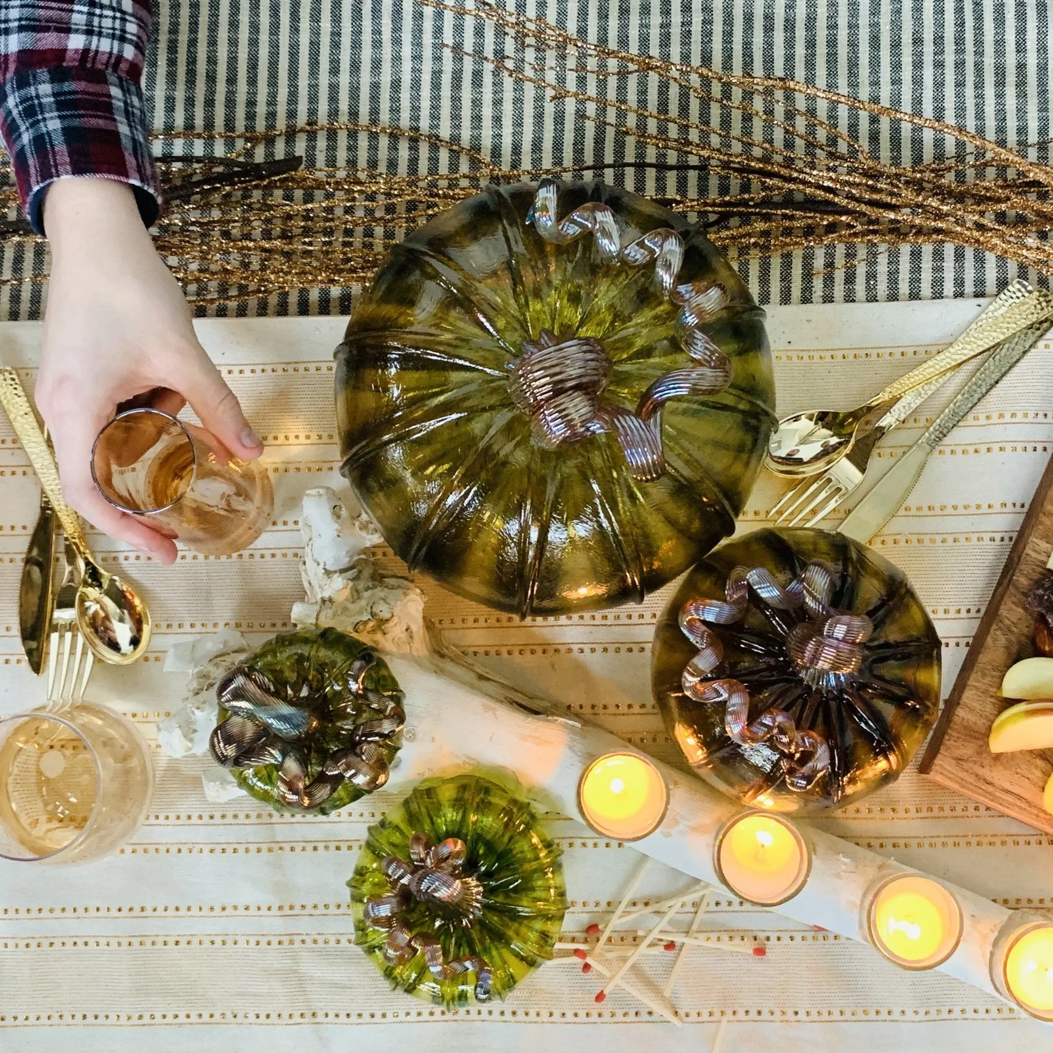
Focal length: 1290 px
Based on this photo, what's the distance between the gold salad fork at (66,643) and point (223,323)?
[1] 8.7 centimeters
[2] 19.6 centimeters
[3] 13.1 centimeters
2
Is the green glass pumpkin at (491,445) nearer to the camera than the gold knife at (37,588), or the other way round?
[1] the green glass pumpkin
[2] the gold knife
1
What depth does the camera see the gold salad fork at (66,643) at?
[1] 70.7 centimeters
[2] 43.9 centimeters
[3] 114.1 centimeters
1
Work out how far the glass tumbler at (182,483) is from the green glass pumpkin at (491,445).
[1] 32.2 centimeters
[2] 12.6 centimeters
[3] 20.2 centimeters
3
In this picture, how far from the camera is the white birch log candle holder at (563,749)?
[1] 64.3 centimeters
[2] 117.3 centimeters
1
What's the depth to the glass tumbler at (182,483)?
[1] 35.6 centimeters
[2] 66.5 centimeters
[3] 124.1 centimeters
2
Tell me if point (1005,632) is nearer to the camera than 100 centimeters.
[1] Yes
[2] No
1
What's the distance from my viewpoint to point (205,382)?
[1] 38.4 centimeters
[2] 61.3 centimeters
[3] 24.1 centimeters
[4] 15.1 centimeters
2
